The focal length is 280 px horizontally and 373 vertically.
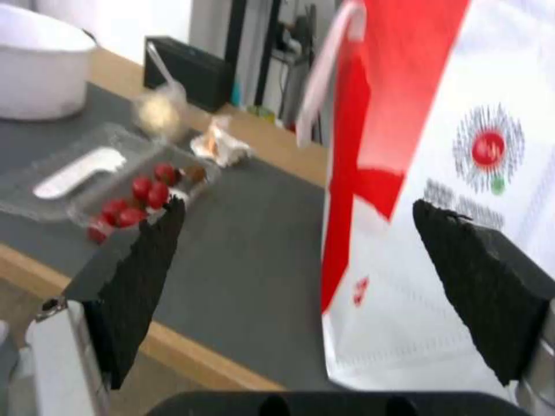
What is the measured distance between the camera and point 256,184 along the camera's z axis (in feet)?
1.69

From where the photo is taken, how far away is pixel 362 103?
0.24 m

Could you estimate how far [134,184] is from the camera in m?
0.36

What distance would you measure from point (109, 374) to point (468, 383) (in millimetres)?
280

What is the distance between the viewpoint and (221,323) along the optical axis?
11.32 inches

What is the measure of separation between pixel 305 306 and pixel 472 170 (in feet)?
0.69

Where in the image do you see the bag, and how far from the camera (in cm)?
[462,174], 19.7 cm

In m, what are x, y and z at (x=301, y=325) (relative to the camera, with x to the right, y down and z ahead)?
(0.028, 0.100, 0.317)

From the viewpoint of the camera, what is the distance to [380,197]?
0.733ft

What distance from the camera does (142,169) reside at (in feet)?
1.37

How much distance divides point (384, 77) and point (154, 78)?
67.2 cm

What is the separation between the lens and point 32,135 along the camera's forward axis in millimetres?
406

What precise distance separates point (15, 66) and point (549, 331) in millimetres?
571

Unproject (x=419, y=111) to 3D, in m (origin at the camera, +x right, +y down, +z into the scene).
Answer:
(0.104, -0.052, 0.202)

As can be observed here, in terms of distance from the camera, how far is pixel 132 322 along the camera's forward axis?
8.1cm

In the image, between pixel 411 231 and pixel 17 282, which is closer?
pixel 411 231

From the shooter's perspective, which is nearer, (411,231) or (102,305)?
(102,305)

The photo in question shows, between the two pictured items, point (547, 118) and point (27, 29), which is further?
point (27, 29)
